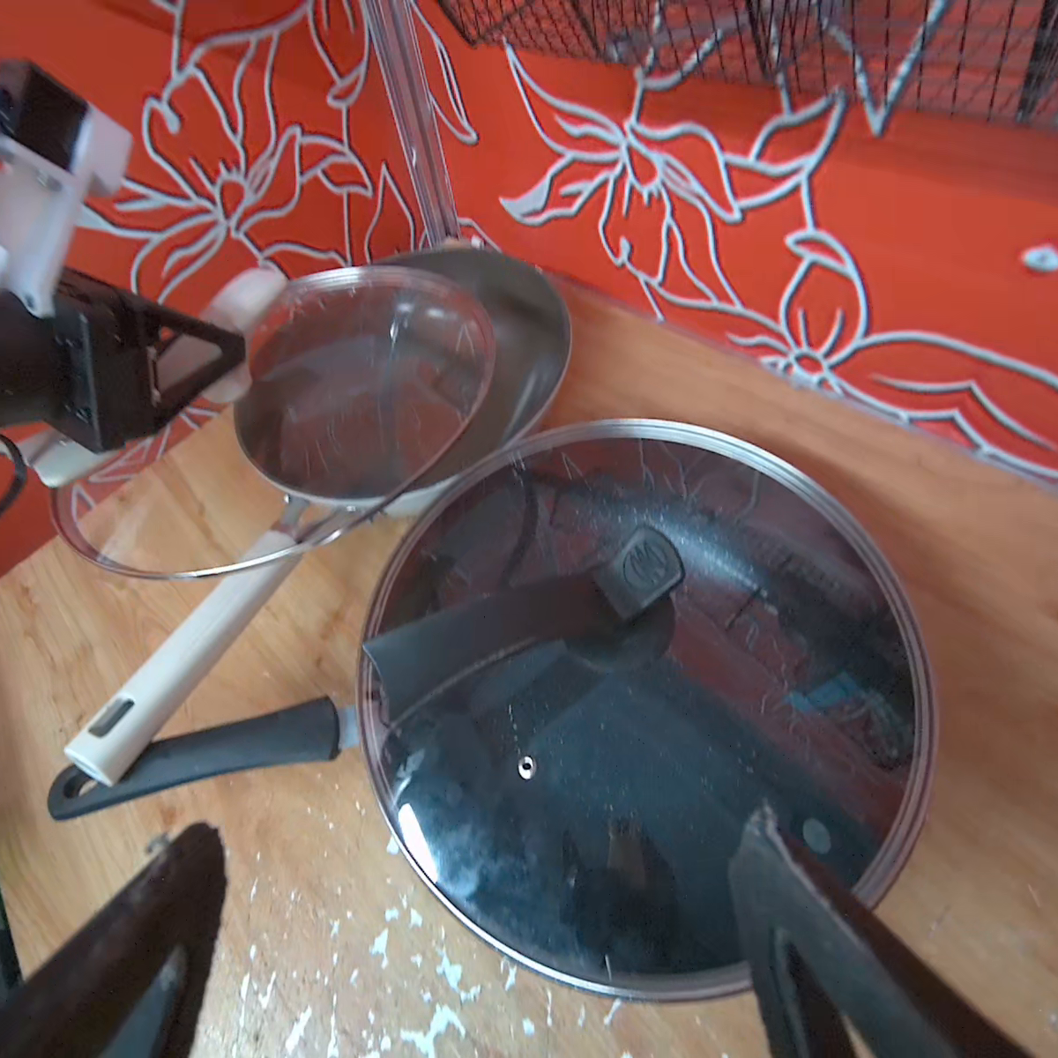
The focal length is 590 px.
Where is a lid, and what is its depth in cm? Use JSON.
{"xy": [579, 769], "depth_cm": 30.1}
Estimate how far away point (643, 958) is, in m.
0.259
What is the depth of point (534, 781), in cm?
30.1
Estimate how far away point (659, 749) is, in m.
0.301
